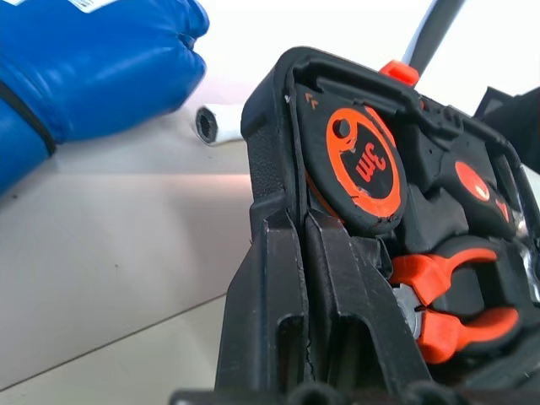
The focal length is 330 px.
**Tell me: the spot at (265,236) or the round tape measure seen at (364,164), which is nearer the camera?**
the spot at (265,236)

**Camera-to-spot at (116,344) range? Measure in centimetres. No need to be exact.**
about 13 cm

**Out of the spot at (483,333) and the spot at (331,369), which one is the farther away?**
the spot at (483,333)

